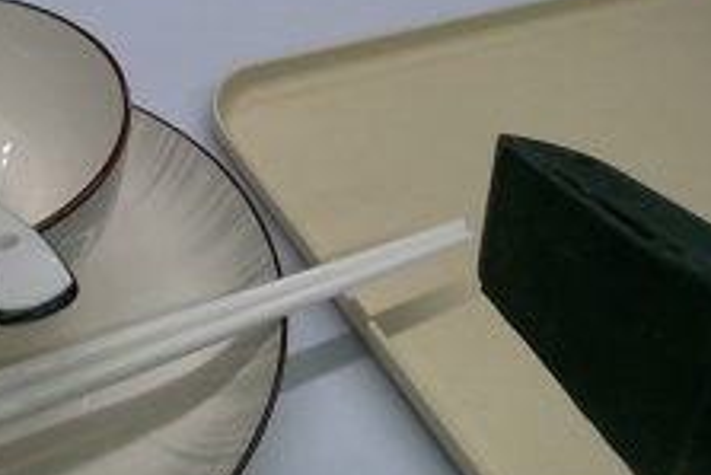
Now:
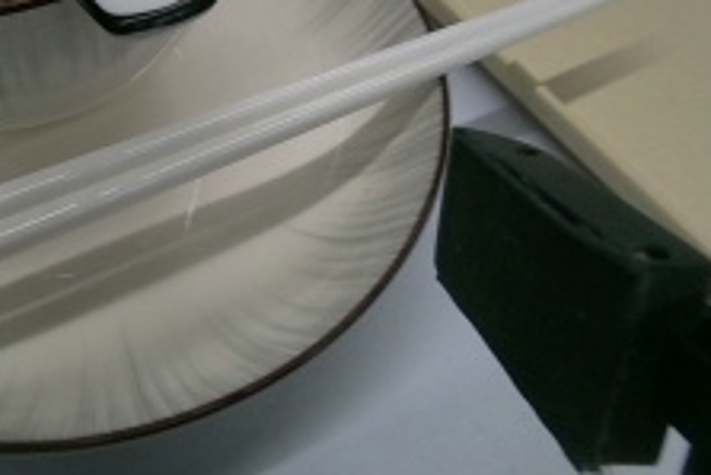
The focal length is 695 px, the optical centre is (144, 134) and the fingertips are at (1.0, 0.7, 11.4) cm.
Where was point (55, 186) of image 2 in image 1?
out of view
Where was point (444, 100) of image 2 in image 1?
[282, 339]
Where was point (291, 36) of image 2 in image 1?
[175, 259]
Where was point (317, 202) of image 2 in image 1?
[179, 417]
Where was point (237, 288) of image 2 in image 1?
out of view
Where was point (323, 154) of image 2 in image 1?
[188, 372]
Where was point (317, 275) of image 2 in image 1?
out of view
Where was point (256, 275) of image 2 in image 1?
out of view
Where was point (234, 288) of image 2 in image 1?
out of view
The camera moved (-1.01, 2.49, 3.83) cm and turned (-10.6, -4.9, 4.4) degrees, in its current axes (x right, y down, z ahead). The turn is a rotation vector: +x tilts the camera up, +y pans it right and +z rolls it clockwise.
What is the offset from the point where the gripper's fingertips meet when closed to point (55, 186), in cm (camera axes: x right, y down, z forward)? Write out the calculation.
Match in image 1: out of view, so can't triangulate
Estimated depth: about 13.9 cm
Right of the camera = (x - centre x) * depth / focal length = (55 - 144) * 13.9 / 695 = -1.8 cm
Down from the camera = (y - centre y) * depth / focal length = (186 - 134) * 13.9 / 695 = 1.0 cm
Offset = (right, down, depth) - fingertips = (-1.8, 1.0, 13.9) - (1.0, 0.7, 11.4) = (-2.8, 0.3, 2.5) cm
Is that point where the fingertips would close? no
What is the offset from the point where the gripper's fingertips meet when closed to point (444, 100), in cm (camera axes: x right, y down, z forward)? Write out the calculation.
Match in image 1: (282, 339)
Lens distortion: small
Corrected for the turn = (282, 339) rotated by (10.6, 4.9, -4.4) degrees = (349, 195)
Disparity in x = 349 - 444 = -95 px
Pixels from centre = 349 - 144 = 205 px
Depth = (focal length * move right - pixels from centre * move ahead) / disparity = (695 * (-1.01) - 205 * 3.83) / (-95) = (-701.95 - 785.15) / (-95) = -1487.1 / (-95) = 15.7 cm
Right of the camera = (x - centre x) * depth / focal length = (444 - 144) * 15.7 / 695 = 6.8 cm
Down from the camera = (y - centre y) * depth / focal length = (100 - 134) * 15.7 / 695 = -0.8 cm
Offset = (right, down, depth) - fingertips = (6.8, -0.8, 15.7) - (1.0, 0.7, 11.4) = (5.8, -1.5, 4.3) cm
Is that point where the fingertips would close? no
